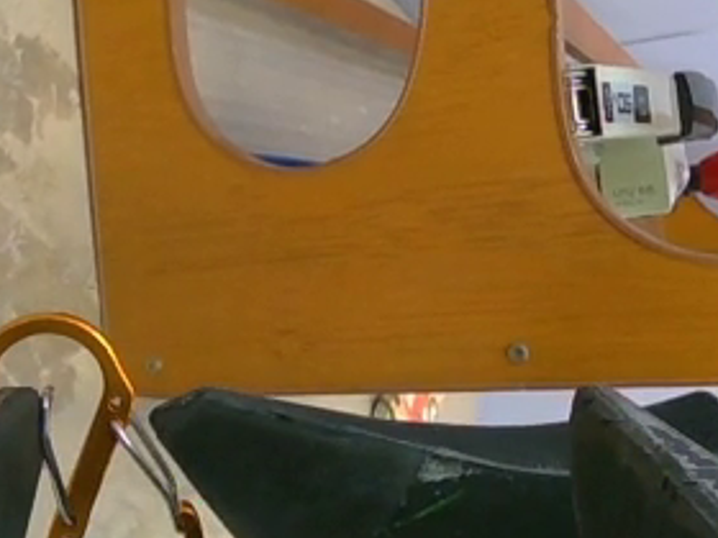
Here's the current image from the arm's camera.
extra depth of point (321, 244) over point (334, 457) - 5.7 inches
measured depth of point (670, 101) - 14.3 inches
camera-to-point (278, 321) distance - 13.3 inches
